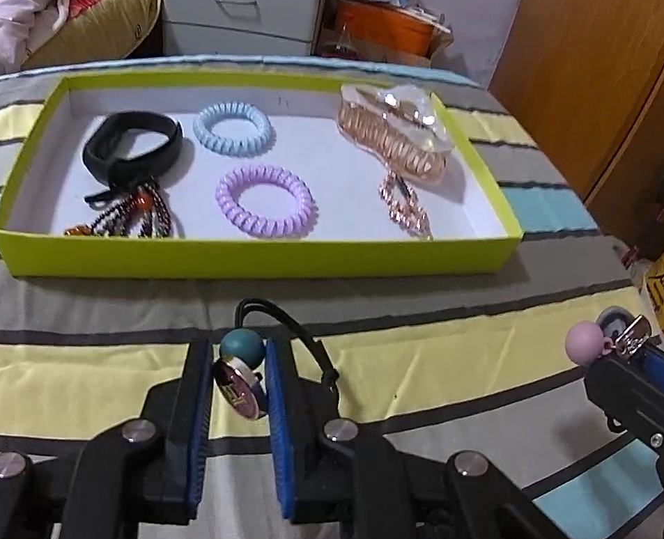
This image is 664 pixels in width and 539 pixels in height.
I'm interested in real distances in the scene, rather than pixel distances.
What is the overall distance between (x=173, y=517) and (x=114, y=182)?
0.634 feet

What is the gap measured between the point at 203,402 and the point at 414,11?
132.6cm

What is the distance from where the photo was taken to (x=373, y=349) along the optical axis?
20.1 centimetres

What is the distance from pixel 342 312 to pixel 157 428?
0.139 m

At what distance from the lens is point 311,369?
0.613 ft

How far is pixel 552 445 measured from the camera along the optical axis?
19.1 cm

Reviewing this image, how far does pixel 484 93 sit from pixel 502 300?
10.83 inches

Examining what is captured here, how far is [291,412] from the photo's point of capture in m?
0.088

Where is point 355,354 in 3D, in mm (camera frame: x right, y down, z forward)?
(12, 40, 197)

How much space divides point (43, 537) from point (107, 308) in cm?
13.7

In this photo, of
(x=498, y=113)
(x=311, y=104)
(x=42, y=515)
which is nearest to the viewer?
(x=42, y=515)

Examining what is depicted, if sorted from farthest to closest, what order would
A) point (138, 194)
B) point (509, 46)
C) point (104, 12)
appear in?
point (509, 46) > point (104, 12) > point (138, 194)

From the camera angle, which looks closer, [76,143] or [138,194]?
[138,194]

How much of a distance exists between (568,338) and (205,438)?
0.392 feet

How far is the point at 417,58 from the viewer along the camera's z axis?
1.116 meters

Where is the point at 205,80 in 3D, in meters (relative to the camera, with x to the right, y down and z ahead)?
(-0.083, -0.129, 0.263)

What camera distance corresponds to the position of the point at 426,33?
1080mm

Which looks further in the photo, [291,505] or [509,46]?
[509,46]

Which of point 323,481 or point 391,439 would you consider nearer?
point 323,481

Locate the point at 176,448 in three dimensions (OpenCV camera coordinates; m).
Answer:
(-0.029, 0.036, 0.074)

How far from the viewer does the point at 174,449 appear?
7.4cm

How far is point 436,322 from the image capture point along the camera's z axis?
8.65 inches

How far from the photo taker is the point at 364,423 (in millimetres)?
178
